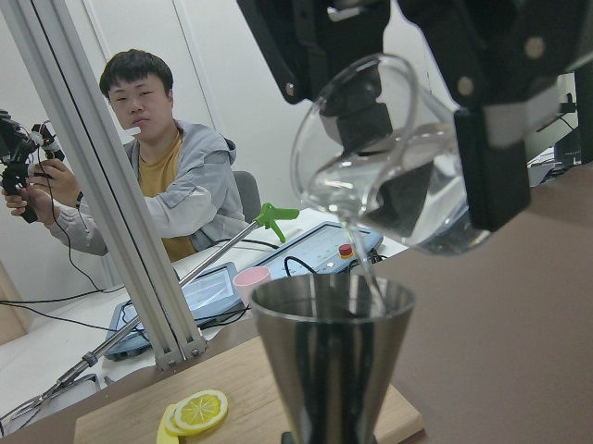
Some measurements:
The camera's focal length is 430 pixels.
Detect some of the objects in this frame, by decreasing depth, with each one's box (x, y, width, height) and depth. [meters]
gray chair: [233, 171, 28, 52]; 1.652 m
green reacher grabber: [254, 203, 45, 40]; 1.158 m
pink cup: [233, 265, 38, 42]; 0.853 m
yellow lemon slice: [173, 389, 55, 46]; 0.462 m
aluminum profile post: [0, 0, 206, 369]; 0.457 m
yellow lemon slice: [163, 404, 27, 32]; 0.451 m
wooden cutting board: [74, 337, 349, 107]; 0.446 m

